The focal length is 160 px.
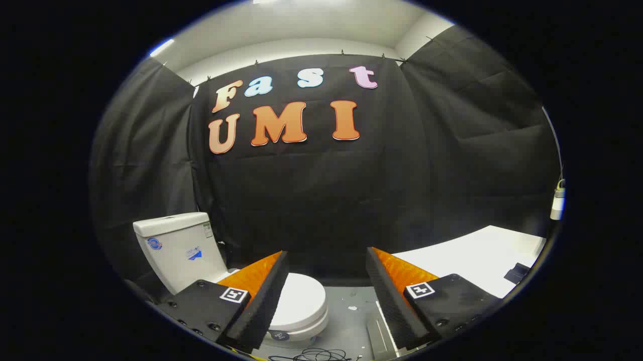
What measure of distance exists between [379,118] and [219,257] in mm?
1338

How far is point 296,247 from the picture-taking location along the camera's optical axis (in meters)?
1.081

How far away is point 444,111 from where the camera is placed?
84.4 cm

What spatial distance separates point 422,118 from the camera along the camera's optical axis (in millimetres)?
944

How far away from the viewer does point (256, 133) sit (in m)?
1.051

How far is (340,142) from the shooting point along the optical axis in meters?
1.024

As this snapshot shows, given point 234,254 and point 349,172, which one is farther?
point 234,254

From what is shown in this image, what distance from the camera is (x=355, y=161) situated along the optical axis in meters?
1.023

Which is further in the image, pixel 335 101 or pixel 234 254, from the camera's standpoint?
pixel 234 254

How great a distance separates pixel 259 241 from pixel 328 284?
25.40 inches

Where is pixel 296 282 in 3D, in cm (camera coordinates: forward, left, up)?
(47.1, 10.3, -37.6)

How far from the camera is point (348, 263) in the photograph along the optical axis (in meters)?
1.056

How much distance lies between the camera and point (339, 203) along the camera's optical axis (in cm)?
104.0

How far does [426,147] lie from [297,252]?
4.108 ft

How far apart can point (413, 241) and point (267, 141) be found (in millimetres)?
1314

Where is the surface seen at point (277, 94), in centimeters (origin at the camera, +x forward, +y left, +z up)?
(104.3, 38.0, 82.8)
